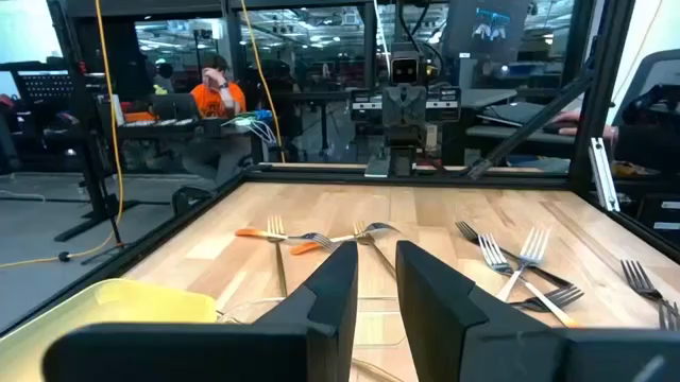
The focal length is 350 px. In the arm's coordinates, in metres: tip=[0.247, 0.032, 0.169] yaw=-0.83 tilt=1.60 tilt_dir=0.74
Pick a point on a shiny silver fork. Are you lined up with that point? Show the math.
Shiny silver fork: pixel (364, 239)
Spot straight below the gripper: below the picture
Offset right in the picture ≈ 0.021 m
Offset up in the picture ≈ 0.376 m
Picture right, in the arm's axes = (cos(yaw), sin(yaw)) = (cos(-0.83), sin(-0.83)) = (0.675, -0.738)
Picture up, in the arm's axes = (-sin(yaw), cos(yaw)) = (0.738, 0.675)
Move = offset right · picture right + offset up · picture up = 0.021 · (0.675, -0.738) + 0.376 · (0.738, 0.675) = (0.292, 0.238) m
Target = tip + move = (0.247, 0.032) + (0.292, 0.238) = (0.539, 0.270) m
Distance to move = √(0.292² + 0.238²) = 0.377 m
Lined up (within 0.02 m)? 0.377 ≥ 0.02, so no
